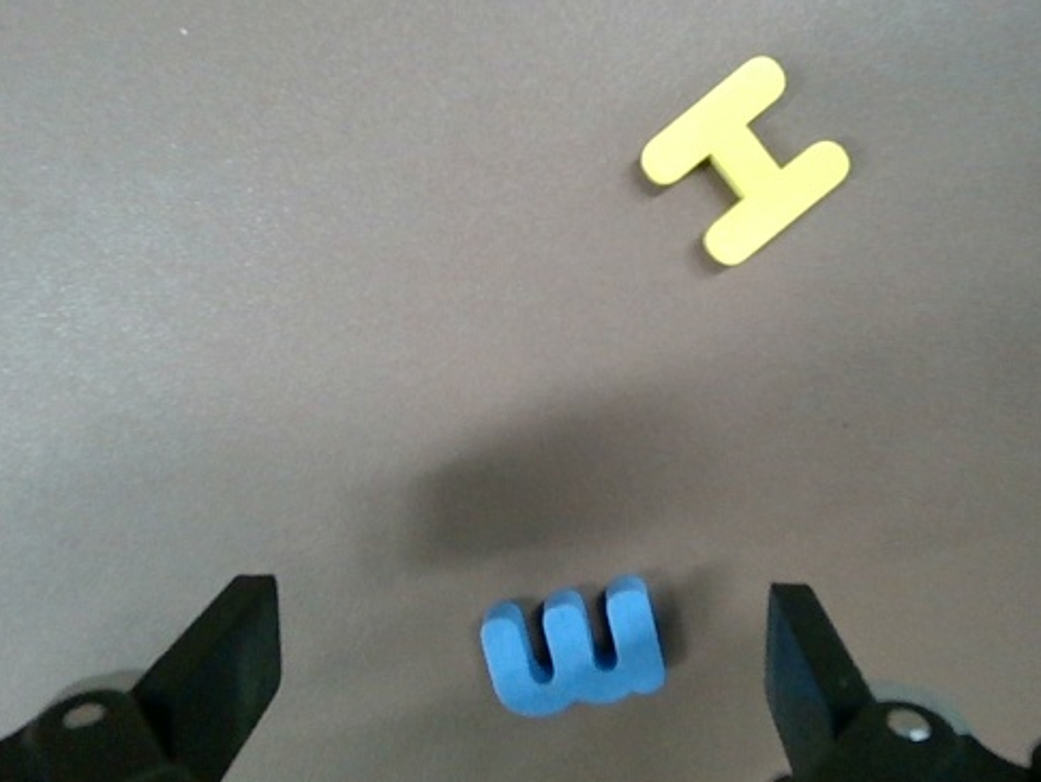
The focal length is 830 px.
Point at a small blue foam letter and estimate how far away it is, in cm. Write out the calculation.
Location: (585, 675)
Endpoints: (489, 667), (656, 631)
Size in the image = sqrt((656 - 489)**2 + (667 - 631)**2) = 171 px
True size ~ 3.6 cm
Depth = focal length * true size / size in the image = 830 * 3.6 / 171 = 17.5 cm
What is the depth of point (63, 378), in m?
0.17
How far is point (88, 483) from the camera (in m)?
0.17
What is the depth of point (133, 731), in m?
0.11
